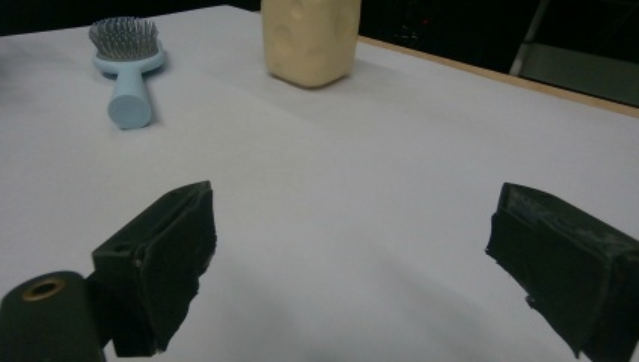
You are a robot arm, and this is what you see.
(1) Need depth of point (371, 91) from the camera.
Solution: 355 millimeters
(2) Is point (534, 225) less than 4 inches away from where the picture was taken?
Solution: yes
